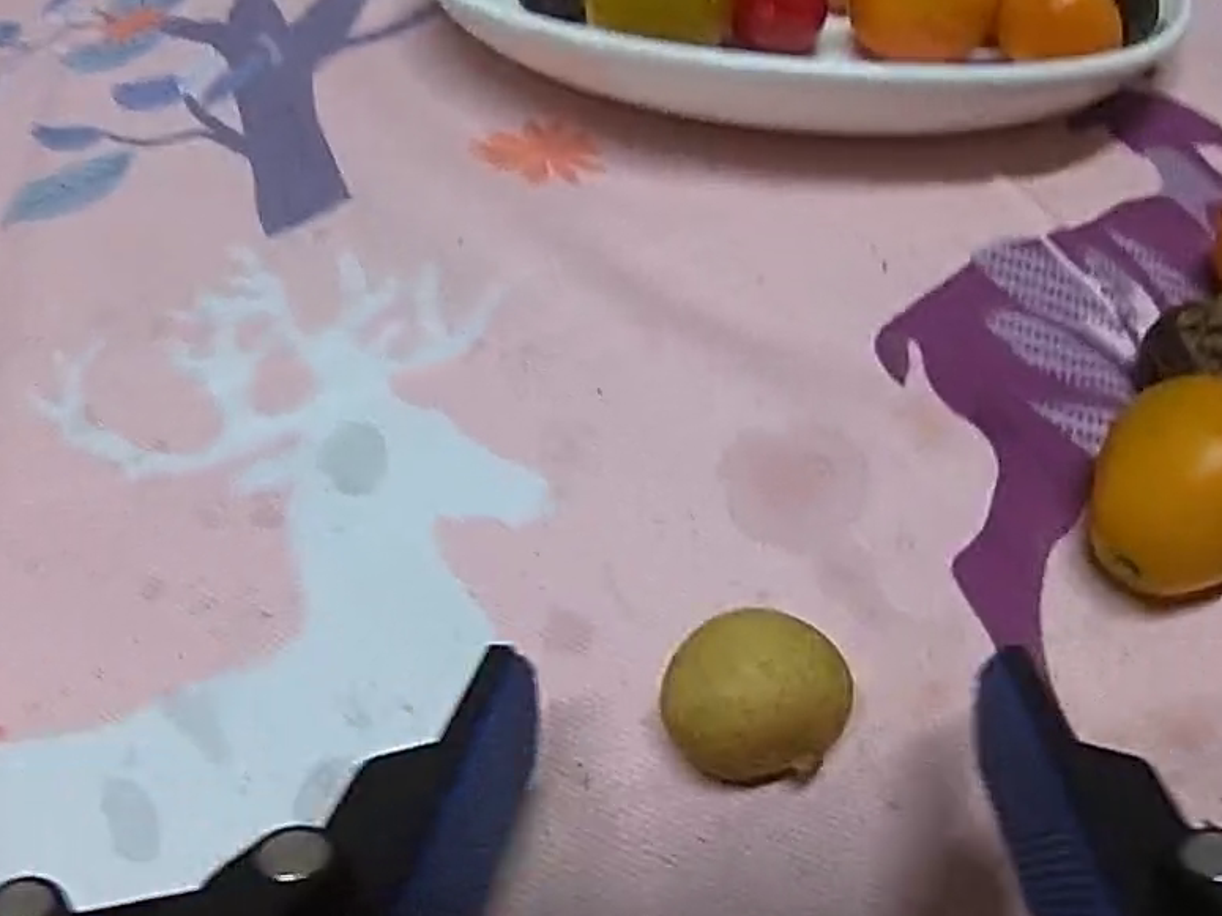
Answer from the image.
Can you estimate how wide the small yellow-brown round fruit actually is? 2.6 cm, roughly.
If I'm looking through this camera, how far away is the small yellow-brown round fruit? About 12.8 cm from the camera.
